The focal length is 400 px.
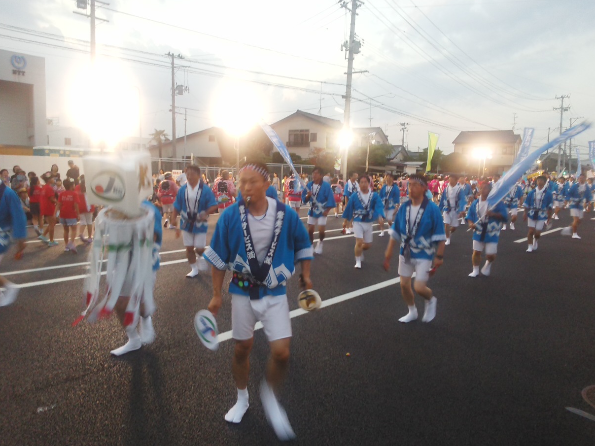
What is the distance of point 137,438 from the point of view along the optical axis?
9.49 ft

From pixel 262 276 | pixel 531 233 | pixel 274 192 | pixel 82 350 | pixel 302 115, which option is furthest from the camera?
pixel 302 115

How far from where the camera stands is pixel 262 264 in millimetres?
2901

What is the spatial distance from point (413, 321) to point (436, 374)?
142 cm

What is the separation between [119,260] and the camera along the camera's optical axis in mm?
3502

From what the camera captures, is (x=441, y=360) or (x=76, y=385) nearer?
(x=76, y=385)

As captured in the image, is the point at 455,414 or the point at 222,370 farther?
the point at 222,370

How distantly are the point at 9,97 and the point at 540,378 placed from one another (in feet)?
107

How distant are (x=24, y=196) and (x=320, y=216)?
9.52 meters

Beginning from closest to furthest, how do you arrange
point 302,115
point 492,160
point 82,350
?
point 82,350 → point 302,115 → point 492,160

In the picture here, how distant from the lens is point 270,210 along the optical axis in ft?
9.91

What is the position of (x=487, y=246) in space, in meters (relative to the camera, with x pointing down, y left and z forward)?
(0.45, -3.66, 7.64)

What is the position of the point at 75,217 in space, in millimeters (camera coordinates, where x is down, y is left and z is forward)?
(-122, 5002, 9042)

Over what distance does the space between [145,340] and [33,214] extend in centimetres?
880

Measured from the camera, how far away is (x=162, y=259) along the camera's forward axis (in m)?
8.36

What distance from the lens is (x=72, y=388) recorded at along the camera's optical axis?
11.5 feet

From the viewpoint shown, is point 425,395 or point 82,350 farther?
point 82,350

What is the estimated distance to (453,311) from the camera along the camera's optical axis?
229 inches

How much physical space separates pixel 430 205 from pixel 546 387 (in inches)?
88.6

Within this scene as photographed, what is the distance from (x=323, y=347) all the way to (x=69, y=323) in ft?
10.3

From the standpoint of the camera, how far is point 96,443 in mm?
2831

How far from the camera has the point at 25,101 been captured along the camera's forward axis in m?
27.0

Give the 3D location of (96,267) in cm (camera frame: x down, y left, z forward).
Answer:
(39, 176, 351)
